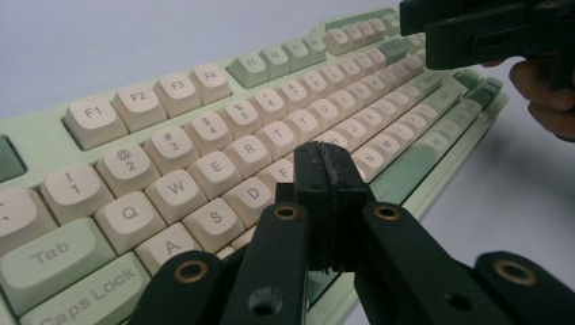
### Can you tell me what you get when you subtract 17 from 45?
Subtracting 17 from 45 gives 28.

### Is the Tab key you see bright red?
No, the Tab key is pale green.

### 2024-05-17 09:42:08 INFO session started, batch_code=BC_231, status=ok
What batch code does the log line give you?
The batch code is BC_231.

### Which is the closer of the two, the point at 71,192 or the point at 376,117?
point at 71,192

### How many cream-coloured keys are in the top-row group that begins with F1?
There are four cream-coloured keys in that group.

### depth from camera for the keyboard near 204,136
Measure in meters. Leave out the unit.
0.130

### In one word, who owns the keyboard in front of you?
I can't tell who owns it from the photo.

